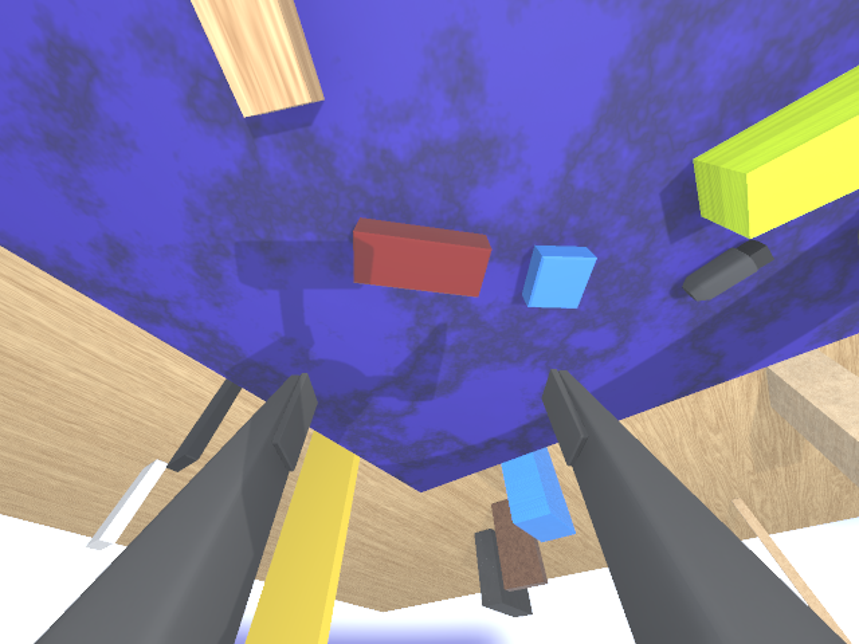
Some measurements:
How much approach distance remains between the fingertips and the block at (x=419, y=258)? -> approx. 7.9 cm
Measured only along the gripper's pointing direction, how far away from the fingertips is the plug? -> approx. 8.8 cm
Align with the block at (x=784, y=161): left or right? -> right
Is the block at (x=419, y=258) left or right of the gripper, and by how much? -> left 0.5 cm
